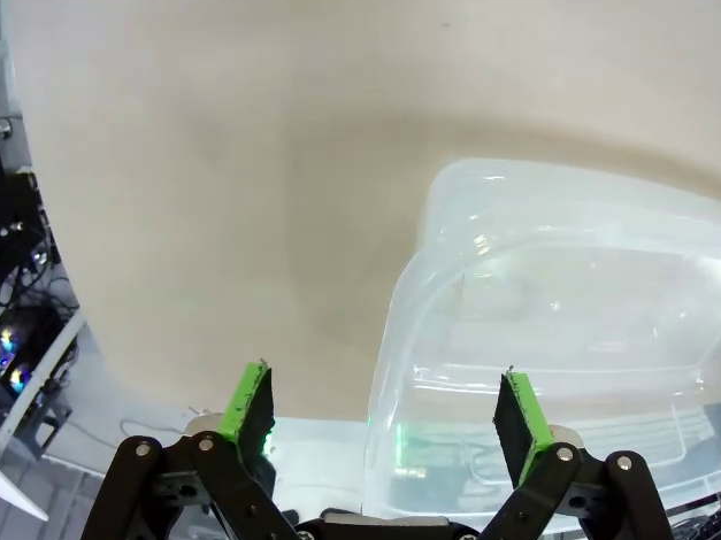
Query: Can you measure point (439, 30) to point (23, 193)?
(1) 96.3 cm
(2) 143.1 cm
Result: (2) 143.1 cm
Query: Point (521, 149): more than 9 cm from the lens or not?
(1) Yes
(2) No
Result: (1) Yes
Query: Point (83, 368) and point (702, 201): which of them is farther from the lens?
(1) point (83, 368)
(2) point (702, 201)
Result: (1) point (83, 368)
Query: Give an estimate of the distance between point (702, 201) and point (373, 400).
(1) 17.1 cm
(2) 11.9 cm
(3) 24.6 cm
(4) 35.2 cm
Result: (3) 24.6 cm
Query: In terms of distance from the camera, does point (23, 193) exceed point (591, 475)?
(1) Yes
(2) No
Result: (1) Yes
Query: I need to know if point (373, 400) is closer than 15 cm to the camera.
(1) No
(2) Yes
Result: (1) No
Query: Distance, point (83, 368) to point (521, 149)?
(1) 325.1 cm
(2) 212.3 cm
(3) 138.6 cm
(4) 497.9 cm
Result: (2) 212.3 cm
